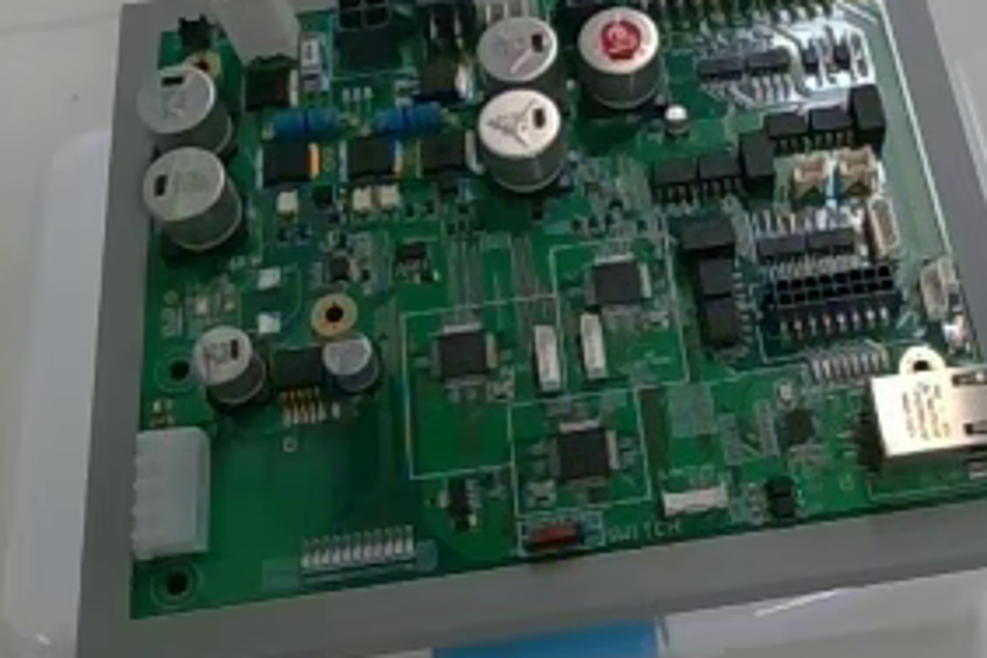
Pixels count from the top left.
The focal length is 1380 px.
0.03 m of clearance, enough for the small white connector seen at 169,474? (Y/N) -> Y.
